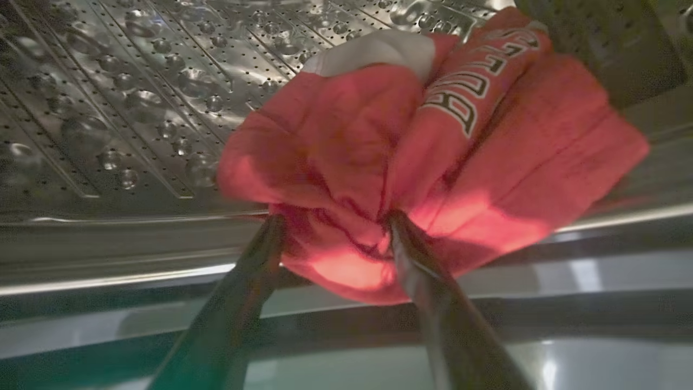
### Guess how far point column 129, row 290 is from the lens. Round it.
0.13 m

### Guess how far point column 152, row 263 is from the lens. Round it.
0.14 m

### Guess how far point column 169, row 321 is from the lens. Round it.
0.13 m

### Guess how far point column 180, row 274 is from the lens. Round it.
0.14 m

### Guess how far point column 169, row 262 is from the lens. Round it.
0.14 m

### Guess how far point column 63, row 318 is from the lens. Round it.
0.12 m

